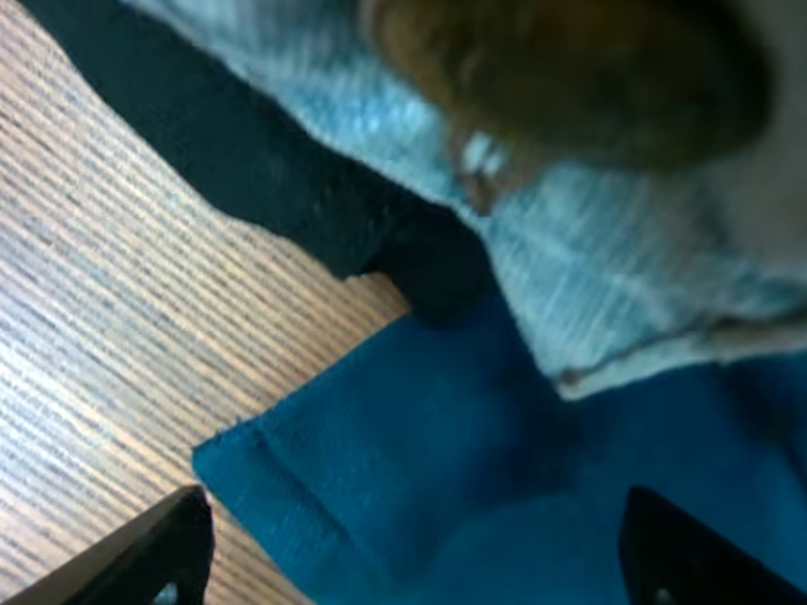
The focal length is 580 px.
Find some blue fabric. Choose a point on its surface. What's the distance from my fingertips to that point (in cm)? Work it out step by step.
Where the fingertips would meet: at (415, 516), depth ≈ 9.5 cm
Blue fabric: at (426, 484), depth ≈ 11.2 cm
Forward = object depth - fingertip depth = 11.2 - 9.5 = 1.7 cm
Right of the fingertips ≈ 0.2 cm
Down from the fingertips ≈ 0.0 cm
Straight-line distance = sqrt(forward^2 + right^2 + down^2) = sqrt(1.7^2 + 0.2^2 + 0.0^2) = 1.7 cm
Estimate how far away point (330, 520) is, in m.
0.11
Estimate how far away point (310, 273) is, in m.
0.10
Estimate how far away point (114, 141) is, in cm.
9.8
